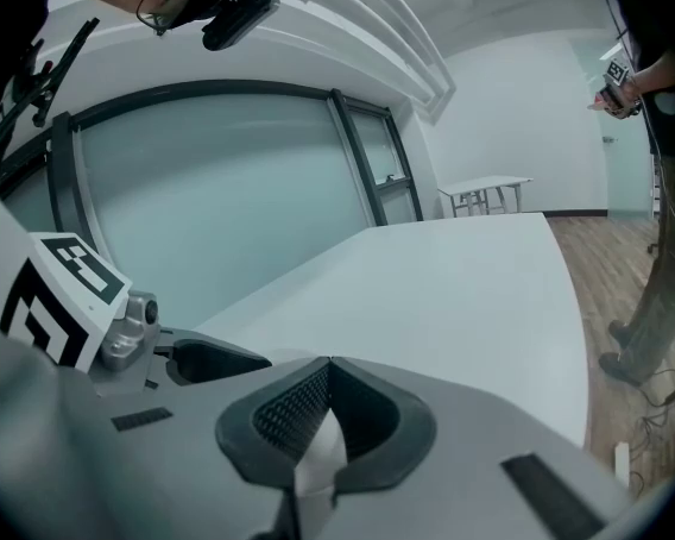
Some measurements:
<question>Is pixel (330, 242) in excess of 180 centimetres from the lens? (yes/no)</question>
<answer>No.</answer>
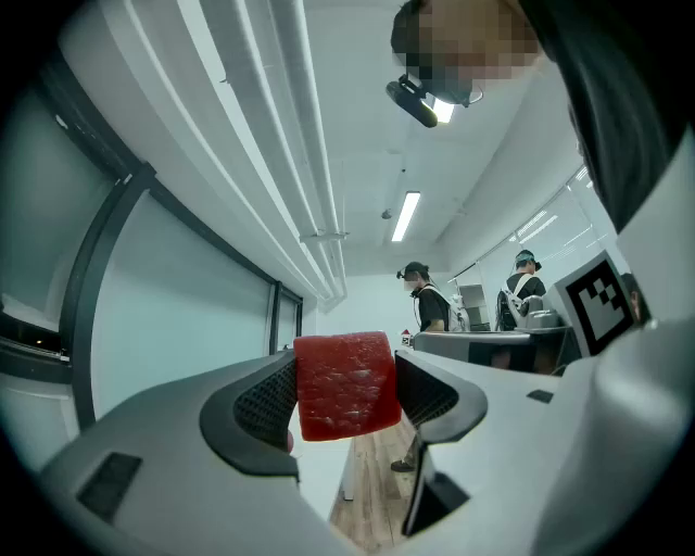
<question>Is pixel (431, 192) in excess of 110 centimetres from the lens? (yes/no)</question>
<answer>Yes.</answer>
